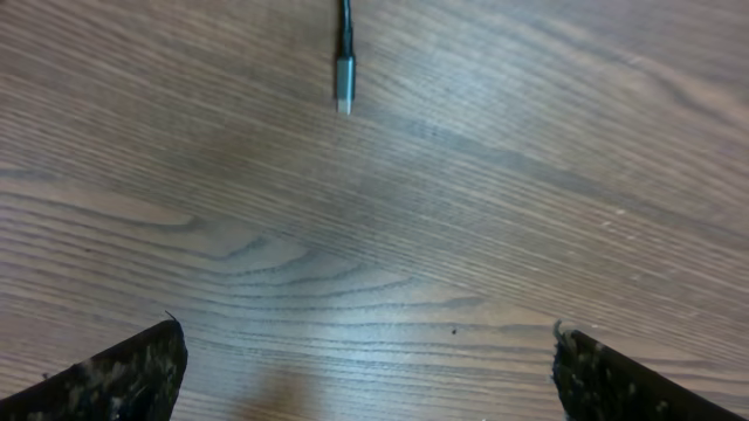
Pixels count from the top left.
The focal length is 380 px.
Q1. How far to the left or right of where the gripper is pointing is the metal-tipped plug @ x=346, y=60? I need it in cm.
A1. 1.4 centimeters to the left

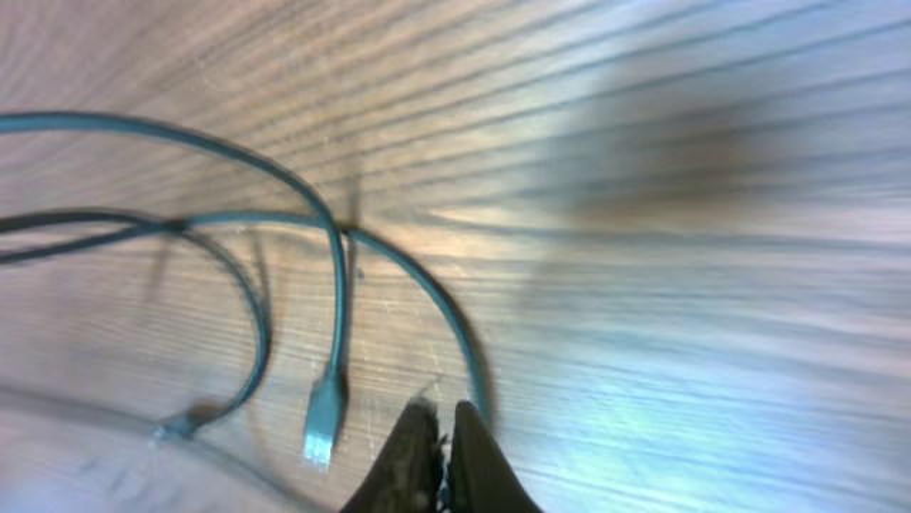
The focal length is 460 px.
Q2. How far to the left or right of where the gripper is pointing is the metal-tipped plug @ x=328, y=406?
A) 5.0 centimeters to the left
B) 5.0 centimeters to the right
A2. A

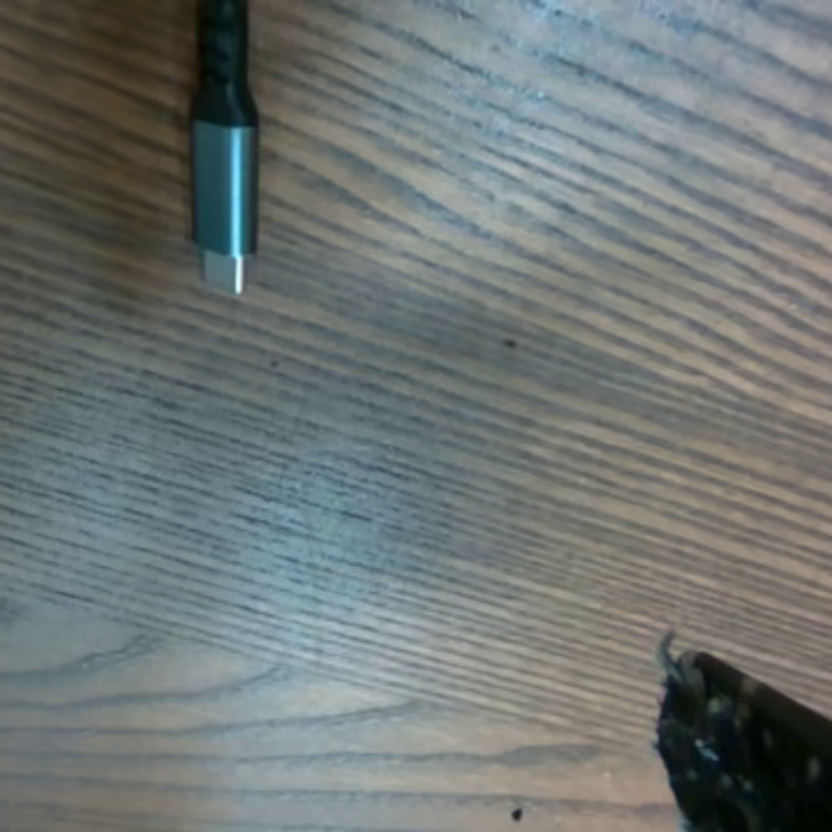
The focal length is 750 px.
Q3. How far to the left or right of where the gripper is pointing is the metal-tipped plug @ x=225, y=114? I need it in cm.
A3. 1.1 centimeters to the left

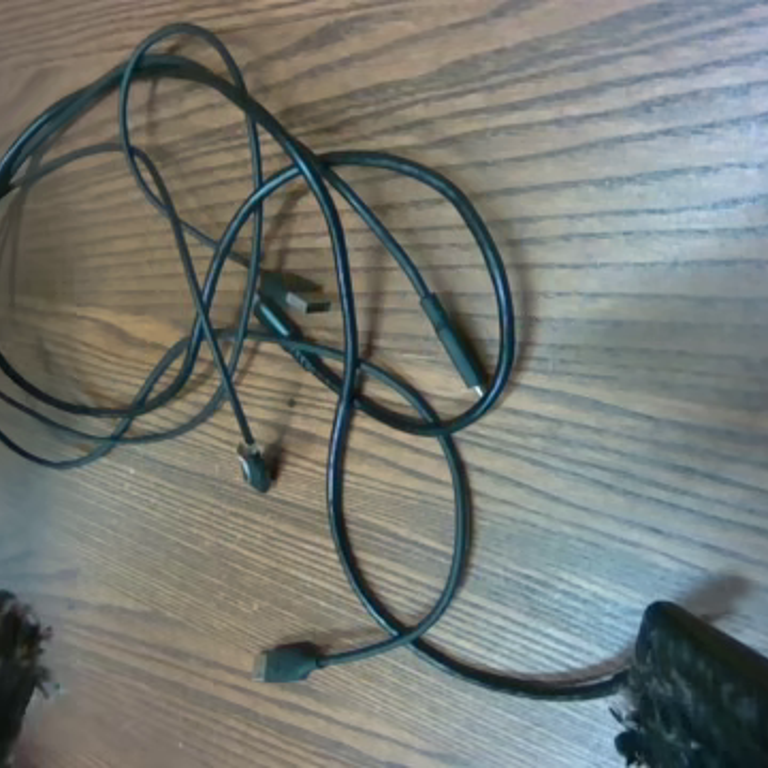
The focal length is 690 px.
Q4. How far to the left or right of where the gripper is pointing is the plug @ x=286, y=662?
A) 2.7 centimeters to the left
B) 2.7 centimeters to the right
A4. A

